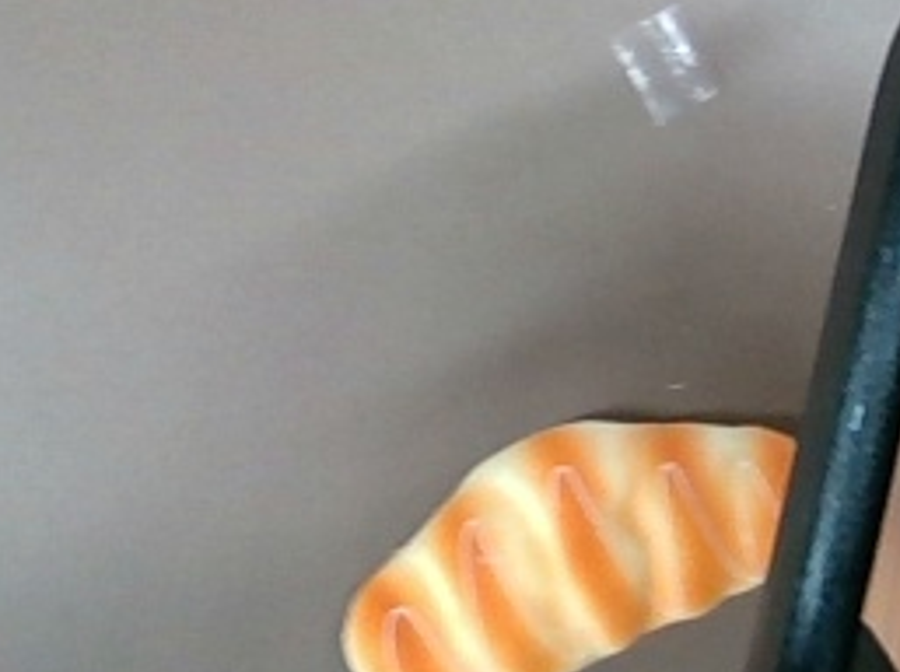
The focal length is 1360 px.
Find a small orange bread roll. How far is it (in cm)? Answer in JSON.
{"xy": [558, 568], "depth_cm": 37.7}
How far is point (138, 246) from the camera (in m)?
0.403
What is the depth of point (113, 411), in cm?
40.0
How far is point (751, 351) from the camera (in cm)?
39.6
